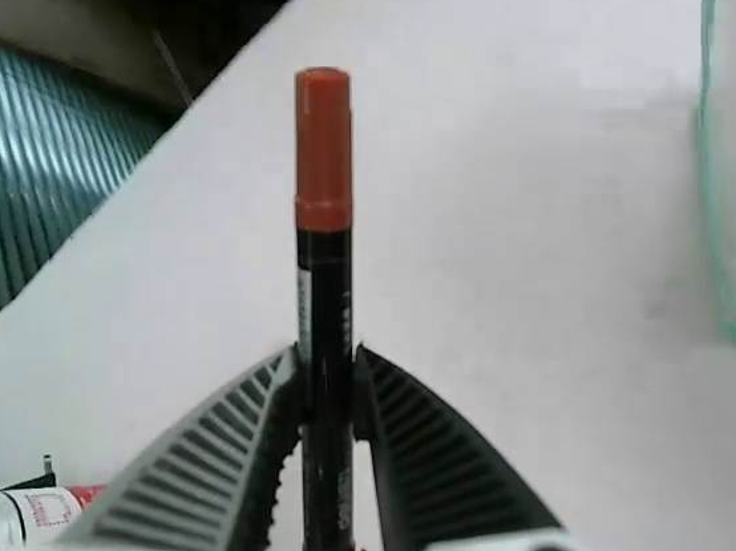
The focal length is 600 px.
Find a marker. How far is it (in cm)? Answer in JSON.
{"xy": [324, 130], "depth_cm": 10.8}
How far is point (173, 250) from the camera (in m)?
0.48
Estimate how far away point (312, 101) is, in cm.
10.7
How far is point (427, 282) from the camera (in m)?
0.35
